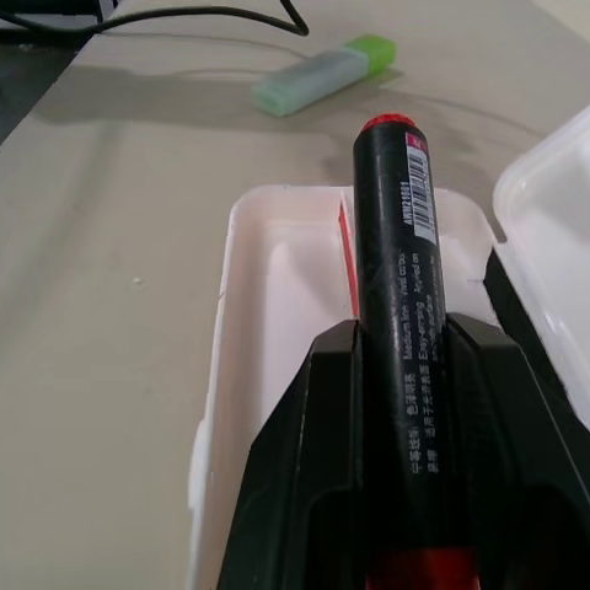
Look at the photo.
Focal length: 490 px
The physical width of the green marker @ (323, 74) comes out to 24 mm.
